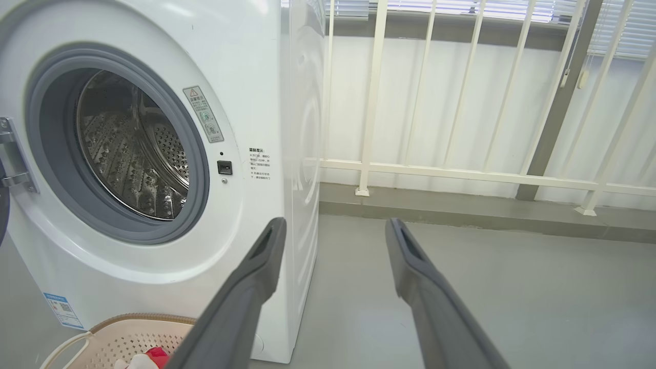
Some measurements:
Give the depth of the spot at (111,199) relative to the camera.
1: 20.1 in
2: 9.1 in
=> 1
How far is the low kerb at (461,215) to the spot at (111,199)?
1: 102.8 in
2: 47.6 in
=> 2
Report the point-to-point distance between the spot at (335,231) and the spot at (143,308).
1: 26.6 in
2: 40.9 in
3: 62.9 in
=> 1
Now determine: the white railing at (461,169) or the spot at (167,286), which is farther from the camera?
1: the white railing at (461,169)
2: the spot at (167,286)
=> 1
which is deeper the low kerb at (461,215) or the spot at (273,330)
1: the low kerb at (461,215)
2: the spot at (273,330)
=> 1
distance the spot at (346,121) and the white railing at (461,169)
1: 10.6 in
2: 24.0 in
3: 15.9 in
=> 2
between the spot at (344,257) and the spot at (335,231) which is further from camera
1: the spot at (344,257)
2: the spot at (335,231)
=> 2
